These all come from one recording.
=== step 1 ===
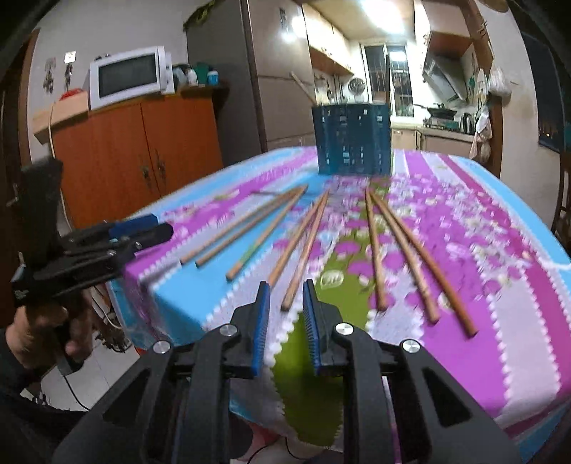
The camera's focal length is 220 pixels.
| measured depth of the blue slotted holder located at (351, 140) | 35 cm. |
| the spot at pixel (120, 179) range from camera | 66 cm. |
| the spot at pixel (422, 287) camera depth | 13 cm. |
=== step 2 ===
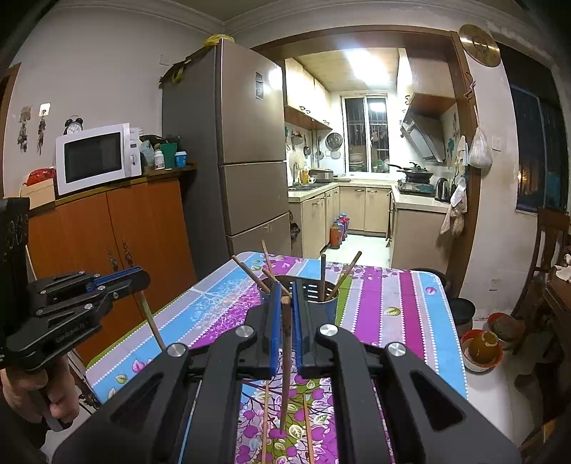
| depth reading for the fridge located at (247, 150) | 104 cm. |
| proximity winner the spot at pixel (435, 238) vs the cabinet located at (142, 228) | The cabinet located at (142, 228). |
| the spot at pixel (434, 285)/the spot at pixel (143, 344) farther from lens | The spot at pixel (434, 285). |
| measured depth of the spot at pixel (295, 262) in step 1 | 19 cm. |
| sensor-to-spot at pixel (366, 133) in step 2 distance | 314 cm. |
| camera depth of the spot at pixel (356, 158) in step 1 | 37 cm. |
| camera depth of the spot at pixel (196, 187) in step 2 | 109 cm. |
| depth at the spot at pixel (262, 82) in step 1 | 87 cm. |
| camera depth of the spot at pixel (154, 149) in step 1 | 76 cm. |
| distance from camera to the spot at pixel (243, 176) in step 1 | 51 cm. |
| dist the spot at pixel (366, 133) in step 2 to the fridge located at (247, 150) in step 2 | 289 cm. |
